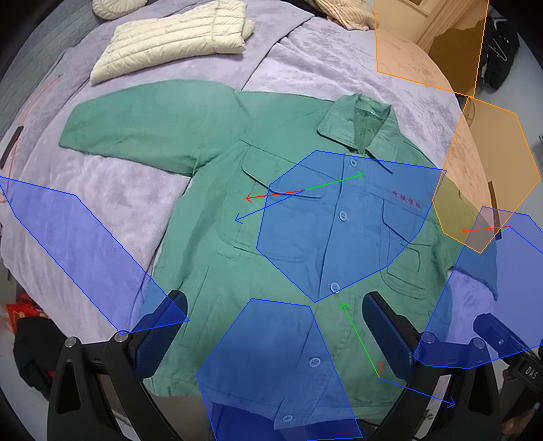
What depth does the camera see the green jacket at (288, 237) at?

about 279 mm

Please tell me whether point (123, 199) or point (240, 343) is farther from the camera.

point (123, 199)

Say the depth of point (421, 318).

about 262 mm

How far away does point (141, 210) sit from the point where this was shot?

about 264 mm

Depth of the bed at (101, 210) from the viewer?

about 248 mm

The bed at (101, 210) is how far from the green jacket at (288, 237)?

about 295 mm

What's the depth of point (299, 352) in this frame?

about 225 mm

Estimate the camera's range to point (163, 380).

about 192 mm

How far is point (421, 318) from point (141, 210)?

about 478 mm

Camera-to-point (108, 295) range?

about 218 mm

